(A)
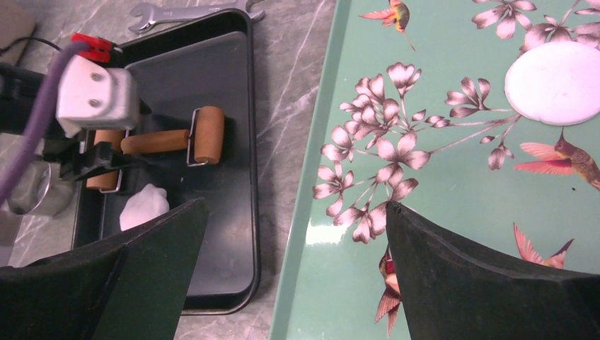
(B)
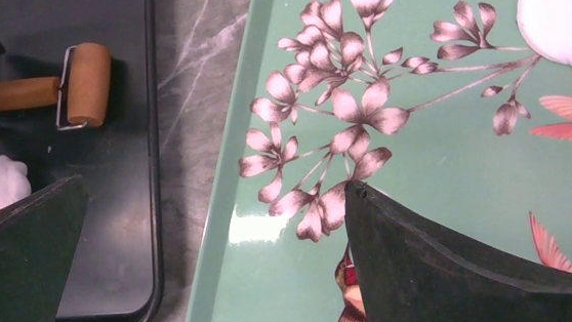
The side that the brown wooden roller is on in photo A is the left.
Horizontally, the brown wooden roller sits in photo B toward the left.
